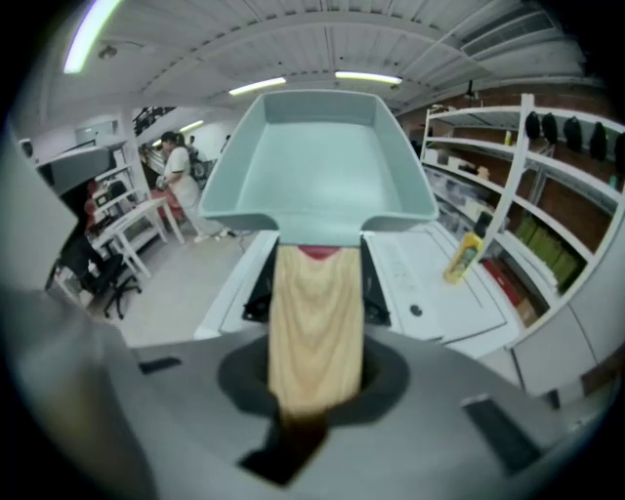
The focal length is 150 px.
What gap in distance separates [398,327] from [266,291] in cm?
20.2

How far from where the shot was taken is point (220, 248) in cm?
175.9

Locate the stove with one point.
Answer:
[256,285]

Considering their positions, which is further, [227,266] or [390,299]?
[227,266]

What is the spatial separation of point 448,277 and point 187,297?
6.276ft

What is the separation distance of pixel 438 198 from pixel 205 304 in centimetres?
336.3

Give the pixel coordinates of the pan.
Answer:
[318,160]

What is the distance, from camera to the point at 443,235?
1.670 feet

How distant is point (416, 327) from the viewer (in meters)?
0.17

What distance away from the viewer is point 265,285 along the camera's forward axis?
22.6 cm

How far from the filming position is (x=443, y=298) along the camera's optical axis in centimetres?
29.2

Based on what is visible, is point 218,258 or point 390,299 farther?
point 218,258

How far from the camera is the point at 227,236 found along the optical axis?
1.97 meters

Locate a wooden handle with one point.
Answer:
[314,322]

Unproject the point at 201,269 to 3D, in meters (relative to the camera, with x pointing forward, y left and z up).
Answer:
(1.454, 1.350, -0.279)

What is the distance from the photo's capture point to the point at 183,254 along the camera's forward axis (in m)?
1.64

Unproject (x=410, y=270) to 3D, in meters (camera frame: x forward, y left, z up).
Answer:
(0.257, -0.184, -0.051)

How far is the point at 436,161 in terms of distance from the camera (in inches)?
71.12

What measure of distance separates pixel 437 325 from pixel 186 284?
1.98m
